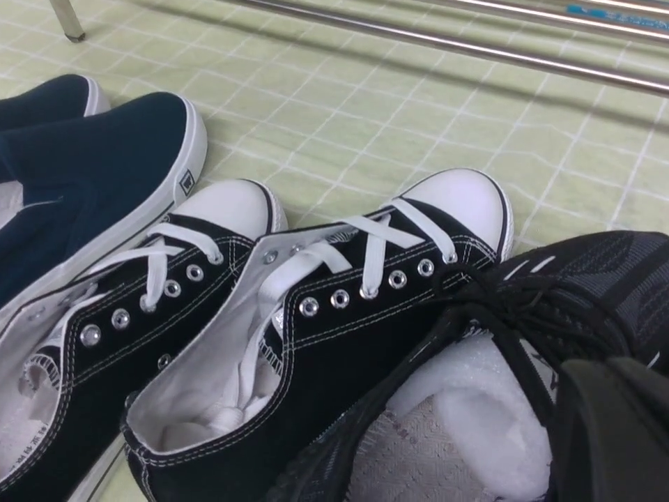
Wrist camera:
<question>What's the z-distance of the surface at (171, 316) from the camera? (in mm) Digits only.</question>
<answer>330</answer>
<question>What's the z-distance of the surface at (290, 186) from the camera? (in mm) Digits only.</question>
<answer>502</answer>
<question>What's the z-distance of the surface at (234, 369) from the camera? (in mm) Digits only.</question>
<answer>324</answer>
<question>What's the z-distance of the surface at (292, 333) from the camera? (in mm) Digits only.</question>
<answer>310</answer>
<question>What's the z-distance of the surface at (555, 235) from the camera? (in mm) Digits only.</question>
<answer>432</answer>
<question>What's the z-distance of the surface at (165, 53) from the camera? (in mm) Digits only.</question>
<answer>676</answer>
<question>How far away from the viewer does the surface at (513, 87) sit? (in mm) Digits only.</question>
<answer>561</answer>
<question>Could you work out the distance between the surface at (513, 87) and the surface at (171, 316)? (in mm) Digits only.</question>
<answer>381</answer>
